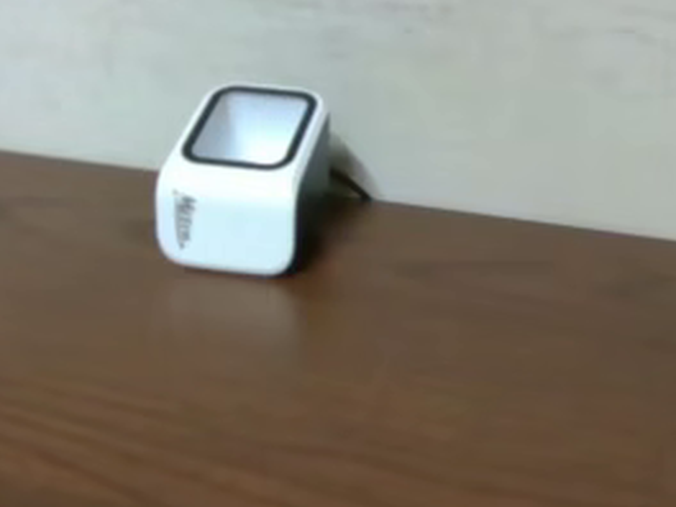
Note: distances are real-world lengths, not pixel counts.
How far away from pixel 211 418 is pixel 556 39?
0.34 metres

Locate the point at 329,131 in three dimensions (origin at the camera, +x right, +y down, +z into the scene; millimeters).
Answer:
(-4, -80, 573)

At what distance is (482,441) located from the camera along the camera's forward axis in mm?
379

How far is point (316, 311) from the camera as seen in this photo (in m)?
0.49

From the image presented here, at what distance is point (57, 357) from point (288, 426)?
0.446ft

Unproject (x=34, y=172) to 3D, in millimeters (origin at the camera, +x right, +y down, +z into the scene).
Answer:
(-230, -60, 690)

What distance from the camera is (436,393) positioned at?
0.41m

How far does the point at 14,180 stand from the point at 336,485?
0.43m

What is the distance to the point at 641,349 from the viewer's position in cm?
44.6

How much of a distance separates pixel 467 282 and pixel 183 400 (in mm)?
194

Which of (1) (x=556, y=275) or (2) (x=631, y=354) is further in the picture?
(1) (x=556, y=275)

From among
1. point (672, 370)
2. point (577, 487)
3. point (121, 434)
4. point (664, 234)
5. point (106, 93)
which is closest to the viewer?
point (577, 487)

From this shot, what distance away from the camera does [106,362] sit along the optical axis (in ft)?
1.47

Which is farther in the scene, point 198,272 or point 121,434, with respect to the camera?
point 198,272

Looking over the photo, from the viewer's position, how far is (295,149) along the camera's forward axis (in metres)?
0.53

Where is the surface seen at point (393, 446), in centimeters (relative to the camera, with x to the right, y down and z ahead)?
(2.6, 8.9, 37.7)

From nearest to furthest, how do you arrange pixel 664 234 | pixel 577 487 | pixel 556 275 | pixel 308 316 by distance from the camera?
pixel 577 487, pixel 308 316, pixel 556 275, pixel 664 234

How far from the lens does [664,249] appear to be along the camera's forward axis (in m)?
0.56

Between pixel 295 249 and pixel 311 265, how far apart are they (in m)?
0.03

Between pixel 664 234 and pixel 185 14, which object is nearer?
pixel 664 234

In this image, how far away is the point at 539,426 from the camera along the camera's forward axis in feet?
1.27

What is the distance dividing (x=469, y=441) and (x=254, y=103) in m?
0.29

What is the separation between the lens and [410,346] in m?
0.46
